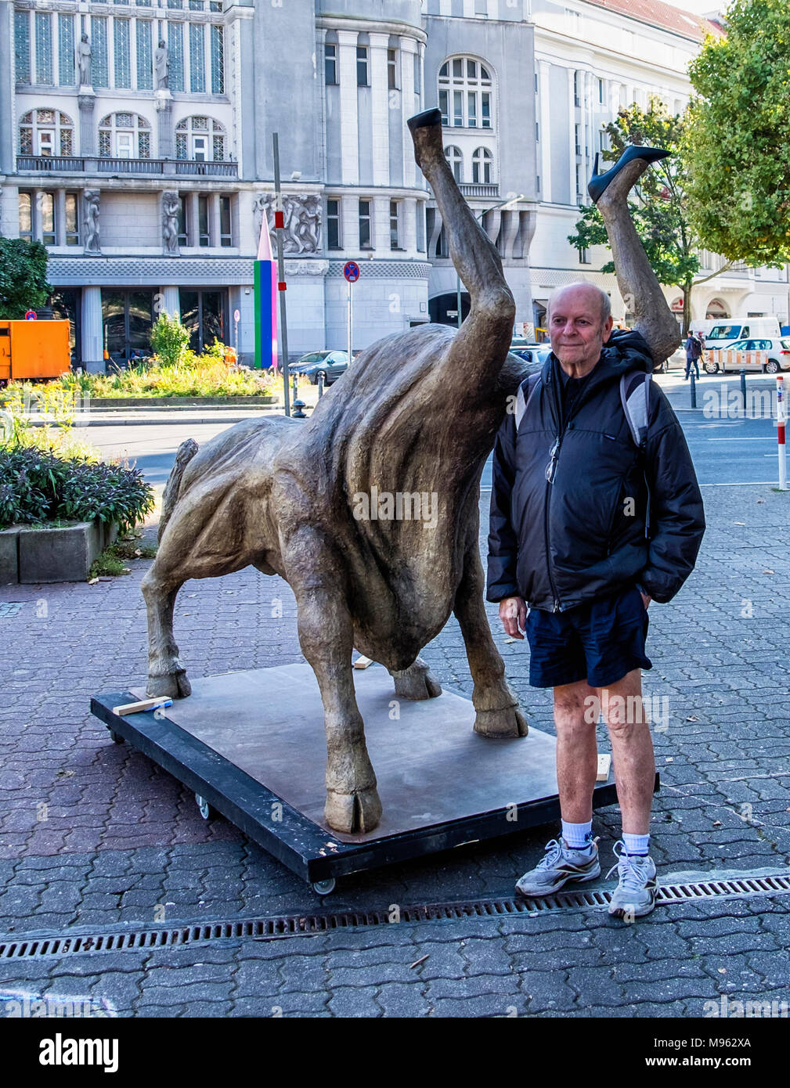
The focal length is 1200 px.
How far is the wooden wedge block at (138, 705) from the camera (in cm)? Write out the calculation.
Opposite edges: (112, 712), (172, 700)
Actual size ≈ 26.5 cm
Size in the image = sqrt((172 - 112)^2 + (712 - 700)^2) = 61 px
Distance = focal length * actual size / size in the image = 1200 * 26.5 / 61 = 521.3 cm
